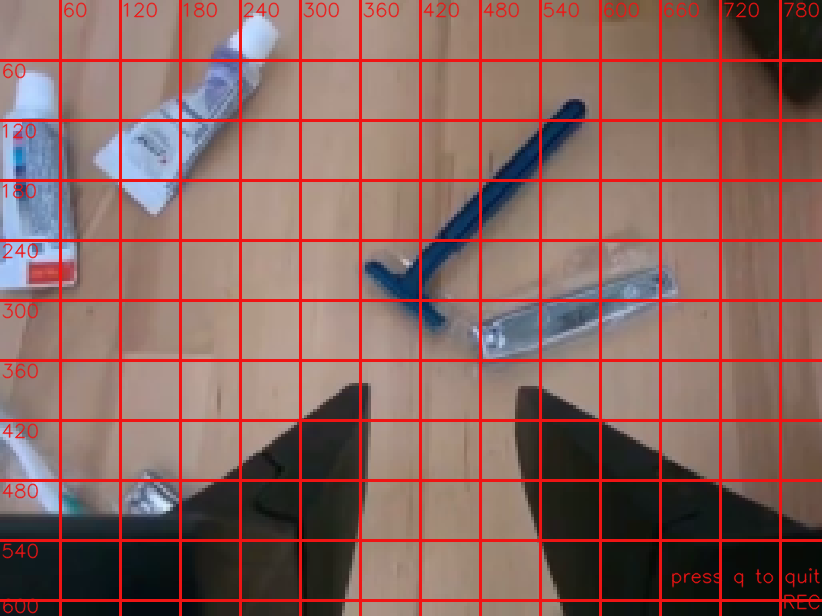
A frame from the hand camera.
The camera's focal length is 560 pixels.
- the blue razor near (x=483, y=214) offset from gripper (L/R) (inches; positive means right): 0.8
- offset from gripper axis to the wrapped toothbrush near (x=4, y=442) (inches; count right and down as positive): -6.9, 2.9
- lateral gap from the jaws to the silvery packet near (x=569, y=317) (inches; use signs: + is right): 2.0
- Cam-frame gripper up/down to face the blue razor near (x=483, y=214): up
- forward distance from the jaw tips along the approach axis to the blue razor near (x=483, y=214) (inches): 4.7
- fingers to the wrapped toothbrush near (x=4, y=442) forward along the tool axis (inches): 3.8
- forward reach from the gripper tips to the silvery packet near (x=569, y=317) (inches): 3.8
